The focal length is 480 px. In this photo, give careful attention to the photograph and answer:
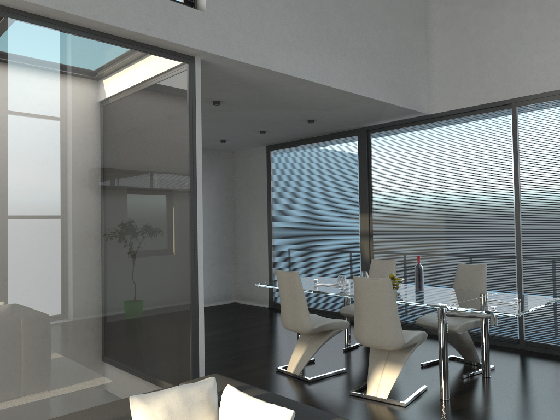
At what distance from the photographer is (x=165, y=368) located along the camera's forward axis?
11.6 ft

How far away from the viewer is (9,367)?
282 centimetres

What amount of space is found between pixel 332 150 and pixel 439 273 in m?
2.37

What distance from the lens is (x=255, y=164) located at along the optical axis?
27.4 feet

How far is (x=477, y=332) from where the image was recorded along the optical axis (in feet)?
18.1

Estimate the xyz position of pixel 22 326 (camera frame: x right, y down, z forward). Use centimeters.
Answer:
(-153, 69, 288)

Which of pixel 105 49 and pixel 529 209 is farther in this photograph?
pixel 529 209

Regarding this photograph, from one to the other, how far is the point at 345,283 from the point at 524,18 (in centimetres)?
343

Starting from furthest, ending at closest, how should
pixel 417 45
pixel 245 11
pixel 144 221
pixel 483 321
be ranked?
pixel 417 45, pixel 483 321, pixel 245 11, pixel 144 221

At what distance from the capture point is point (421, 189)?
6082mm

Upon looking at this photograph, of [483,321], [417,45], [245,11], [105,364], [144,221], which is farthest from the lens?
[417,45]

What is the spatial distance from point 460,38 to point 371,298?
143 inches

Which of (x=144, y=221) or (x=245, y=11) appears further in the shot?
(x=245, y=11)

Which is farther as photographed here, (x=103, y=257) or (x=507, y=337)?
(x=507, y=337)

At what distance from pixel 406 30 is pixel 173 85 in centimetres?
327

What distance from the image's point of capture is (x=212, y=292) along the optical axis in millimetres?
8377

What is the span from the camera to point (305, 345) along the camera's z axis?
4.53 metres

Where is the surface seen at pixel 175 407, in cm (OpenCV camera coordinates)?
(-40, 75, 184)

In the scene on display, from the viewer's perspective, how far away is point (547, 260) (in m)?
5.01

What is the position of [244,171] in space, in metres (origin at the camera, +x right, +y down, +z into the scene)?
(-0.62, -0.68, 8.55)

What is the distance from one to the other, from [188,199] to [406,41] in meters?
3.49

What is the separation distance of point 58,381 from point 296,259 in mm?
4914

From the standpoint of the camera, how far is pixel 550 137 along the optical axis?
16.4 ft
